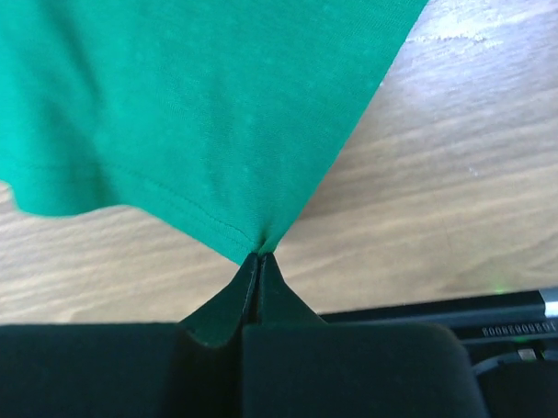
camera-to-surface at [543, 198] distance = 0.143m
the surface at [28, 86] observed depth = 0.138m
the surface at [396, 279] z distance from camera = 0.180m
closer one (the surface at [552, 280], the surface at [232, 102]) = The surface at [232, 102]
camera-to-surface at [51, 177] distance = 0.161m
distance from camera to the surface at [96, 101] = 0.142m
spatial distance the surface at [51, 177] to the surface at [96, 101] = 0.046m
